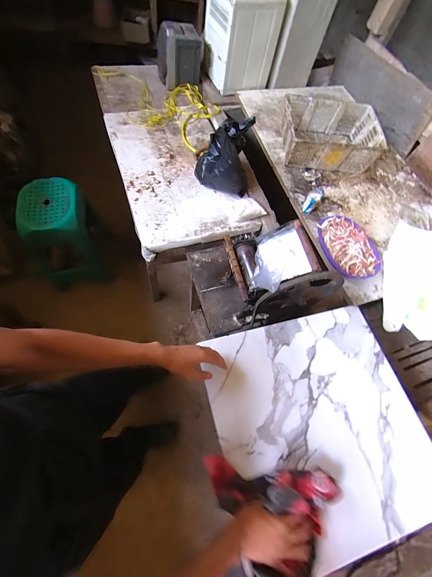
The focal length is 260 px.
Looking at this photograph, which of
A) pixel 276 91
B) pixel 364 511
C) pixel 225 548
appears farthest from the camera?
pixel 276 91

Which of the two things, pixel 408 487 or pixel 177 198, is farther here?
pixel 177 198

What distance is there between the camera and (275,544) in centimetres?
46.1

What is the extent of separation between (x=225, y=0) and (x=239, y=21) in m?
0.11

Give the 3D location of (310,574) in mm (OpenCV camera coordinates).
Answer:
(176, 535, 481)

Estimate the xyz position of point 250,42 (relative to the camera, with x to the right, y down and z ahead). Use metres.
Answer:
(0.181, -1.294, 1.349)

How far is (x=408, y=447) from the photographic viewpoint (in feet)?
2.02

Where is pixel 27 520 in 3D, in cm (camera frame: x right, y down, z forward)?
(-19.5, 23.9, 26.4)

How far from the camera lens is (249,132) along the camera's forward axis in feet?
4.57

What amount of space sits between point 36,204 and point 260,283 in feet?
3.55

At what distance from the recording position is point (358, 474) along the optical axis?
58.0 cm

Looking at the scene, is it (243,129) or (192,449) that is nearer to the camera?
(243,129)

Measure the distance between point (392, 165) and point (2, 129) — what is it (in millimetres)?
2320

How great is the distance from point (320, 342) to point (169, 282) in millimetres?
1062

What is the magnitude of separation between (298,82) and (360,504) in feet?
6.70

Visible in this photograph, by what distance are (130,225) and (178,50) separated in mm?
1000

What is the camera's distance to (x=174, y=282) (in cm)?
158.6

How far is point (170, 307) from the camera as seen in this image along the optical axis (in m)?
1.56

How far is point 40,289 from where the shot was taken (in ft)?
4.68

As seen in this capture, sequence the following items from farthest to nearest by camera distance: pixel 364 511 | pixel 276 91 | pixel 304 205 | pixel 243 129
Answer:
pixel 276 91 > pixel 304 205 > pixel 243 129 > pixel 364 511

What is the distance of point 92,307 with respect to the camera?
1481mm

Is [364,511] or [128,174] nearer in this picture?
[364,511]

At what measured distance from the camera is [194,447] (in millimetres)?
1319
